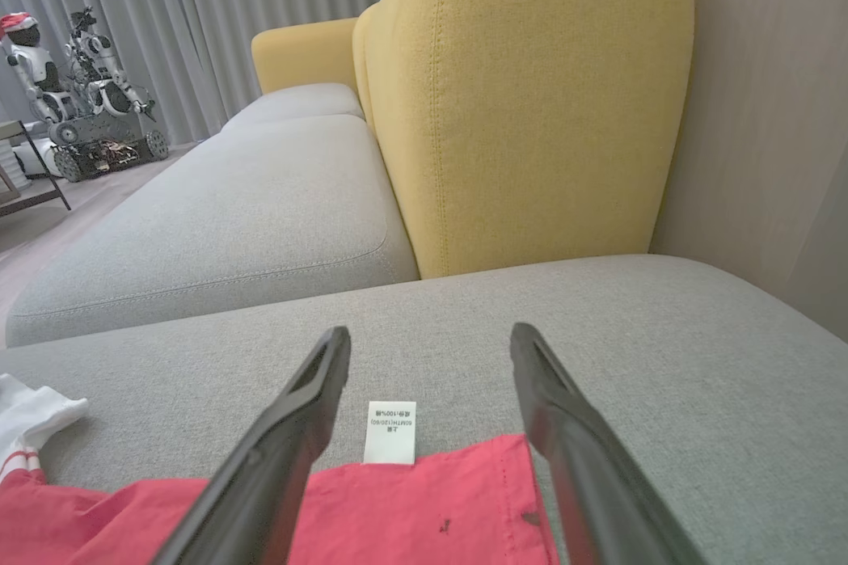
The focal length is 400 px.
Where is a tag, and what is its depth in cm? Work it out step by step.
Pixel: (390, 431)
Edge pixels: (366, 431), (415, 433)
Size in pixels = sqrt((415 - 366)^2 + (433 - 431)^2) = 49 px
Physical size: about 2.8 cm
Depth = focal length * physical size / size in pixels = 400 * 2.8 / 49 = 22.9 cm
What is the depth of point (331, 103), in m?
1.661
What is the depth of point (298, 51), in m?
2.331
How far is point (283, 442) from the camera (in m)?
0.074
